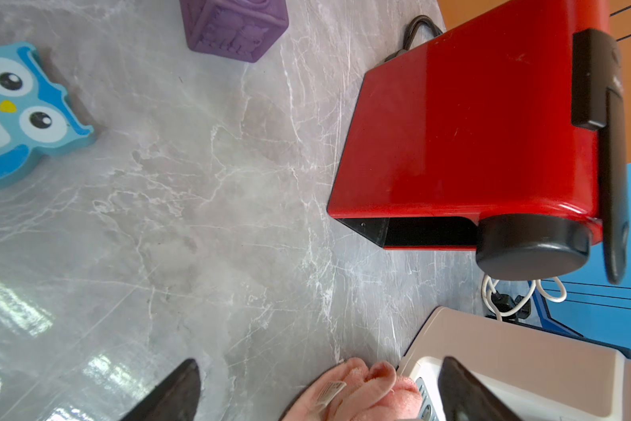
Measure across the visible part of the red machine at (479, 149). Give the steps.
True span ≈ 19.3 cm
Opposite edges: (476, 262), (484, 13)
Span in pixels = √((484 − 476)² + (262 − 13)²) = 249 px
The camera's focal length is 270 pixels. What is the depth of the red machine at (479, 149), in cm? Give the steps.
Depth = focal length × true span / span in pixels = 270 × 19.3 / 249 = 20.9 cm
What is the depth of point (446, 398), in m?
0.091
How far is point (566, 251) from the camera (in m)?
0.152
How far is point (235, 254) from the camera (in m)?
0.214
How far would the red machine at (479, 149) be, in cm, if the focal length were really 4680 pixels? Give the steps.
Depth = focal length × true span / span in pixels = 4680 × 19.3 / 249 = 362.7 cm
